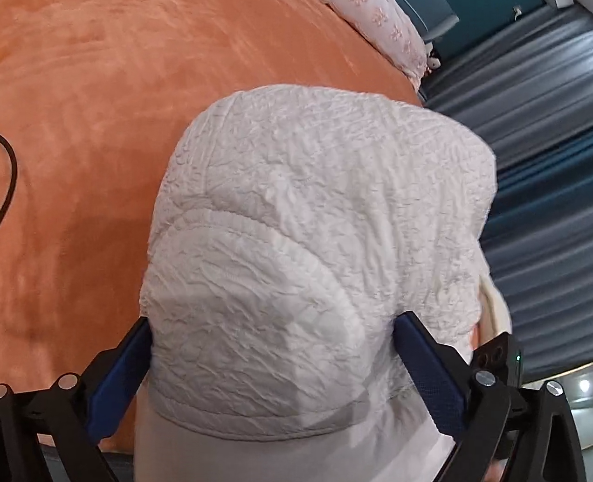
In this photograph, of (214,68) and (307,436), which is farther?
(214,68)

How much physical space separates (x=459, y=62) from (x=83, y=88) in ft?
8.531

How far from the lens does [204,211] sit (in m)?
0.096

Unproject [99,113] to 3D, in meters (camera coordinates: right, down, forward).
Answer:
(-0.145, -0.096, 0.164)

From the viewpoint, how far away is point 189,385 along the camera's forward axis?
0.274ft

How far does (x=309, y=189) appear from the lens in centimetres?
10.1

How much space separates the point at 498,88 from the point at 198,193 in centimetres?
224.0

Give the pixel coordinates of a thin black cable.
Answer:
(1, 211)

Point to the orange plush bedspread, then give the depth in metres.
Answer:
(66, 88), 0.144 metres

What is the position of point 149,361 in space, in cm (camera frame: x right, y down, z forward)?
(-5.4, 4.5, 9.1)

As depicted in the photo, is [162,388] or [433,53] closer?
[162,388]

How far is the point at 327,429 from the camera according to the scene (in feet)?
0.279

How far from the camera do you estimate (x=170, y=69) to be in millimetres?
227

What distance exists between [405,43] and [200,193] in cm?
156.7

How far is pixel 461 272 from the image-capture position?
0.401 ft

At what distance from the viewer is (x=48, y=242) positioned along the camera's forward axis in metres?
0.120

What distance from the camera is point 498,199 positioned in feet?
4.527

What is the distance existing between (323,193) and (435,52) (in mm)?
2473

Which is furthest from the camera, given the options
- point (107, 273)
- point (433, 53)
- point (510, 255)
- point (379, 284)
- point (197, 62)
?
point (433, 53)
